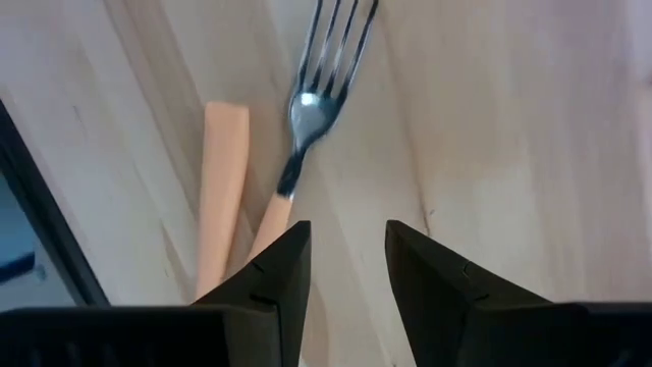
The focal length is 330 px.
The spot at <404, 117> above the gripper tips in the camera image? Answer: yes
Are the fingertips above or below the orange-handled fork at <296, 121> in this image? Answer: below
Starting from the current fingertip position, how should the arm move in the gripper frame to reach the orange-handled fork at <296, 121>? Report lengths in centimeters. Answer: left 2.3 cm, up 2.9 cm, forward 5.2 cm
